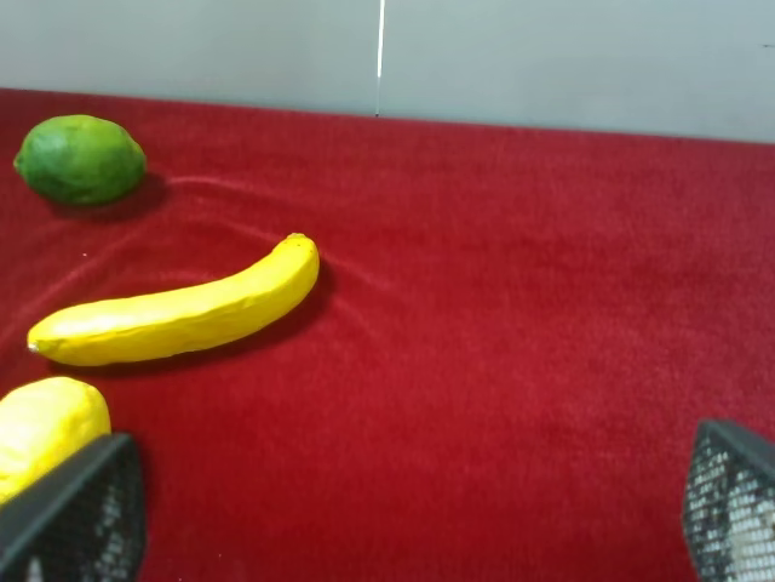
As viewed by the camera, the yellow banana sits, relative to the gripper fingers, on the left.
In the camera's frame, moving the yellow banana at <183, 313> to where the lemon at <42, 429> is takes 1.7 inches to the left, 2.1 inches down and 3.4 inches back.
